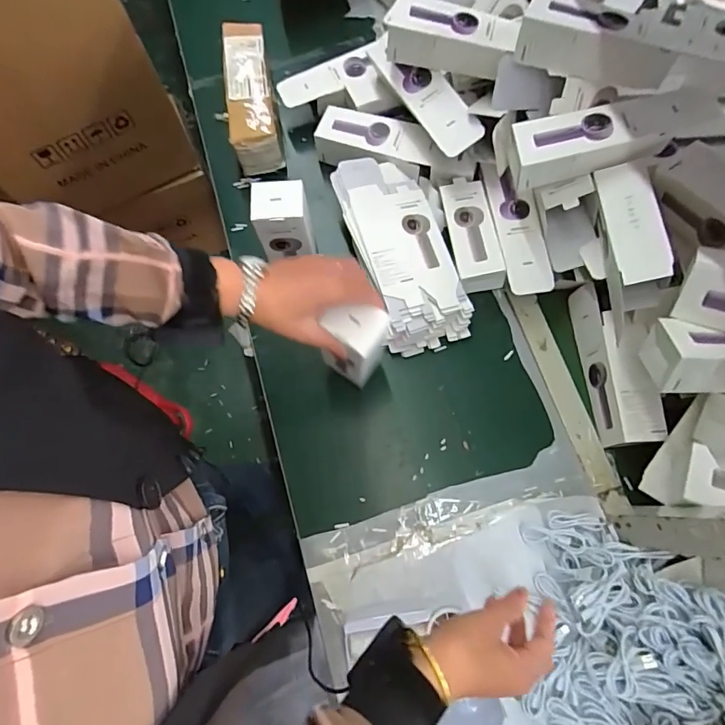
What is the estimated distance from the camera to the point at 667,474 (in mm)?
568

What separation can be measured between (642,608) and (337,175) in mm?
713

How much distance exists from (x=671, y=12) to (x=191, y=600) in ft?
3.008

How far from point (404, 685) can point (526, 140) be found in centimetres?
62.8

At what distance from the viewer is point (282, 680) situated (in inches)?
36.86

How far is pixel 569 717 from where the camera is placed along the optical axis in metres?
0.555

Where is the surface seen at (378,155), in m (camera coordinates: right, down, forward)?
(0.026, -0.341, 0.758)

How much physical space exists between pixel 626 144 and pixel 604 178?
0.151 feet

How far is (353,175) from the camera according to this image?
2.390 ft

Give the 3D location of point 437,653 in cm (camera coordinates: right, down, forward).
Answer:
(6.3, 24.8, 39.2)

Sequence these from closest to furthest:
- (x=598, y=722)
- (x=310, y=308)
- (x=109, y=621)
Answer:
(x=109, y=621) < (x=310, y=308) < (x=598, y=722)

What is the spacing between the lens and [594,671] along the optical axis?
1.804ft

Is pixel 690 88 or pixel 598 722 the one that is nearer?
pixel 598 722

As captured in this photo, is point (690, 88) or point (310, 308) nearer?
point (310, 308)

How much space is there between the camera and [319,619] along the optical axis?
0.598m

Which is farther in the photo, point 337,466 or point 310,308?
point 337,466

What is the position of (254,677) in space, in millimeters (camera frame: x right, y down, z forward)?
(-228, 665, 972)

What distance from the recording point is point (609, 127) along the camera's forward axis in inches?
23.01

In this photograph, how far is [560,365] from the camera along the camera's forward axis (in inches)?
27.12

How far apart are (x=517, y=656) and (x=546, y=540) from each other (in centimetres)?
23.0

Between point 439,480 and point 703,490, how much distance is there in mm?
302

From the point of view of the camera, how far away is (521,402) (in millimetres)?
684

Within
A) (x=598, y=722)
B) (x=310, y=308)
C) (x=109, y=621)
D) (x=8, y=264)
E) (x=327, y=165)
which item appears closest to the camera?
(x=109, y=621)
